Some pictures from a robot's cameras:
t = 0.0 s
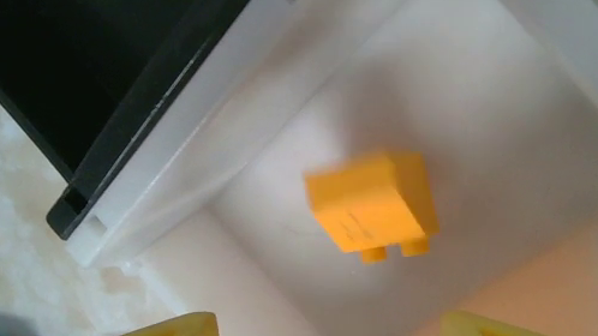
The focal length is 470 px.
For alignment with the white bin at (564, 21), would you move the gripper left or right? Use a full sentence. To bring the tool in line with the white bin at (564, 21), nudge it right.
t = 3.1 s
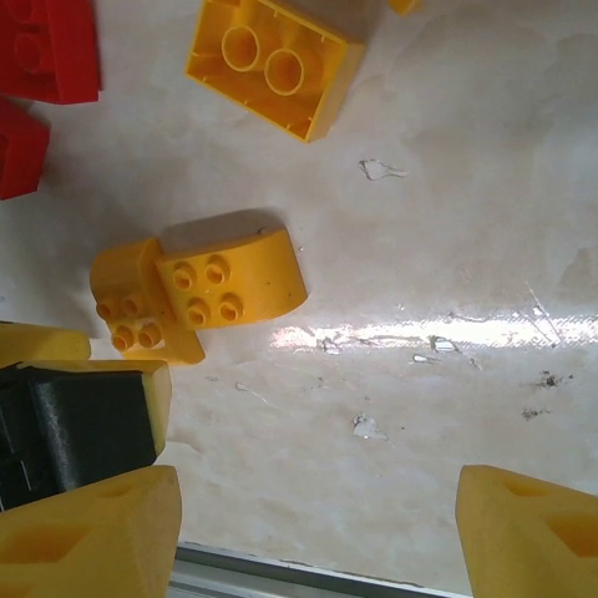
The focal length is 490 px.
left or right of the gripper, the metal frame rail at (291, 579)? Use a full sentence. From the hand's current position, the metal frame rail at (291, 579) is to the left.
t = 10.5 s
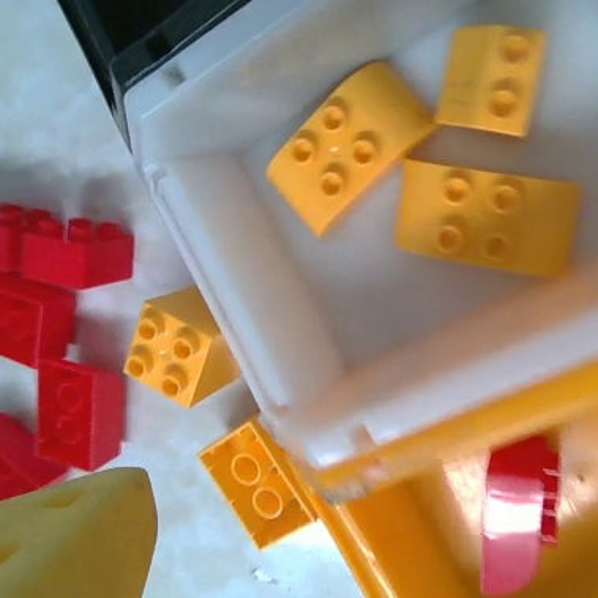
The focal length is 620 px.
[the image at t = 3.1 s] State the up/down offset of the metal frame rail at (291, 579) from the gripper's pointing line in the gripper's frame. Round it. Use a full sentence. In the gripper's own frame, the metal frame rail at (291, 579)'s up/down displacement from the approach line is 21 cm down.
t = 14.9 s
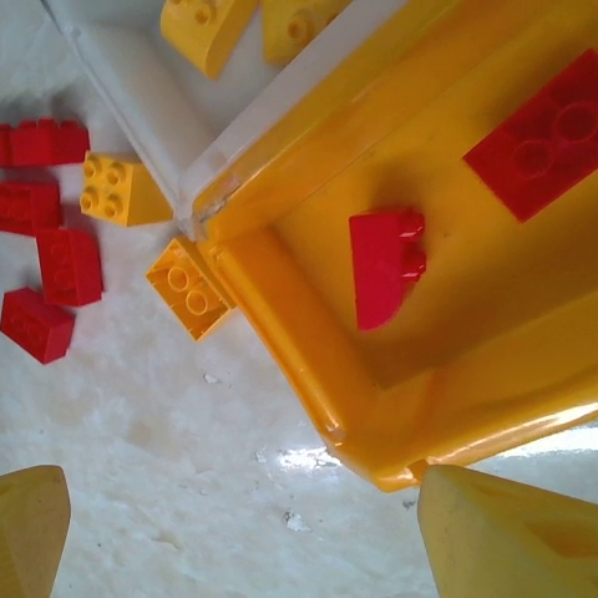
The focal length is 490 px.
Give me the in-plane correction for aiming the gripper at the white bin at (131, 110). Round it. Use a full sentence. Centering the claw on the white bin at (131, 110) means moving it 5 cm to the left and 6 cm up.
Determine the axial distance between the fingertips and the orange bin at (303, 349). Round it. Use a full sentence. The forward offset of the orange bin at (303, 349) from the gripper's fingertips along the approach axis is 11 cm.
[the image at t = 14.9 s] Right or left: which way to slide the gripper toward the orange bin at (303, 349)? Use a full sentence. The orange bin at (303, 349) is positioned to the gripper's right.
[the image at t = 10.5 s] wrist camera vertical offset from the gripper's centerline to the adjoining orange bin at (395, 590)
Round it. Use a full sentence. Viewed through the wrist-mounted camera, the adjoining orange bin at (395, 590) is displaced vertically from the gripper's boresight by 12 cm down.
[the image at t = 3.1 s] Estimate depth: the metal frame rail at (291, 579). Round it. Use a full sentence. The metal frame rail at (291, 579) sits 30 cm from the camera.
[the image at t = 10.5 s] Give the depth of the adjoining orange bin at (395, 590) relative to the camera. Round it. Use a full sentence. Looking through the camera, the adjoining orange bin at (395, 590) is about 22 cm away.
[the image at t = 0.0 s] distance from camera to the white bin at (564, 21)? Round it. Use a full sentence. The distance from the camera to the white bin at (564, 21) comes out to 8 cm.
